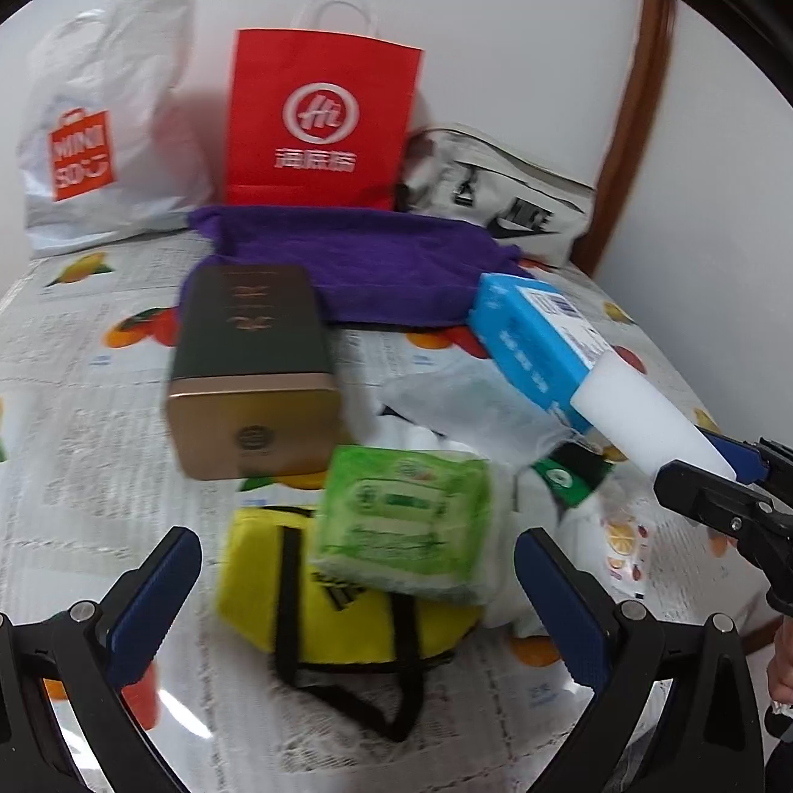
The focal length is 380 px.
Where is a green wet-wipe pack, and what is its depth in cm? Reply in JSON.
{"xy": [403, 521], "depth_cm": 13.3}
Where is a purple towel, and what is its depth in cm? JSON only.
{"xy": [380, 268], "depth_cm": 37.1}
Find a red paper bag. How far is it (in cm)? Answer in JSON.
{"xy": [319, 108], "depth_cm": 32.9}
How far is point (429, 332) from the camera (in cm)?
31.0
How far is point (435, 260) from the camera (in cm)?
40.4
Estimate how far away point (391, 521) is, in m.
0.134
